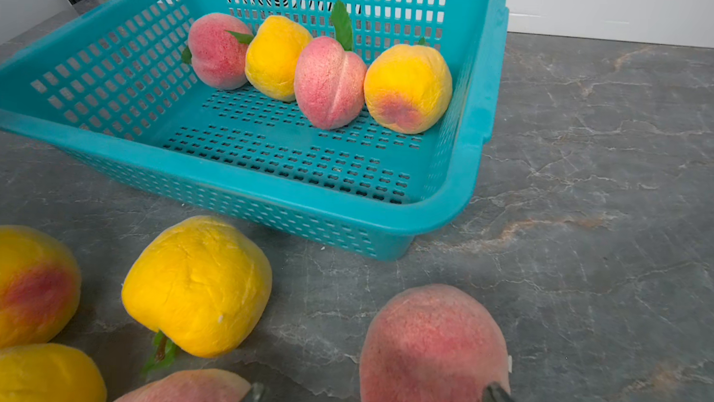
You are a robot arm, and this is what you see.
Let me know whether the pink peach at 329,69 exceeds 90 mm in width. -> No
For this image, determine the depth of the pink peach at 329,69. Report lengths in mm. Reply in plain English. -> From the viewpoint of this photo, the pink peach at 329,69 is 274 mm away.
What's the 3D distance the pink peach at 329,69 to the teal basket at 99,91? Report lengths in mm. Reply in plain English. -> The actual distance between the pink peach at 329,69 and the teal basket at 99,91 is close to 214 mm.
